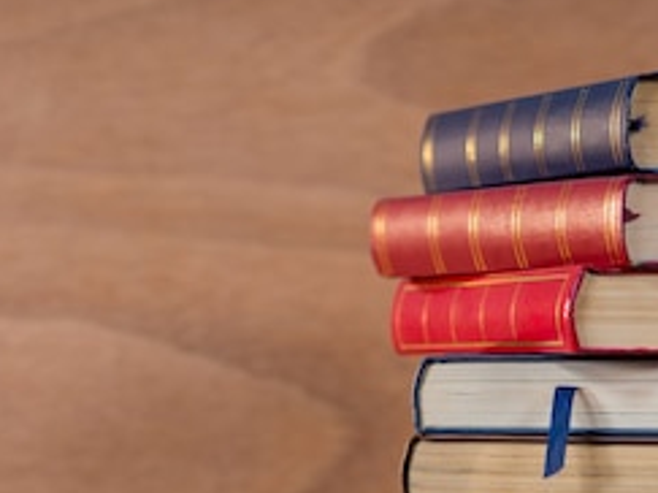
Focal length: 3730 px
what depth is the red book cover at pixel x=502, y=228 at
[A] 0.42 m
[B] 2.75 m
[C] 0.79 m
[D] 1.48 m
[D] 1.48 m
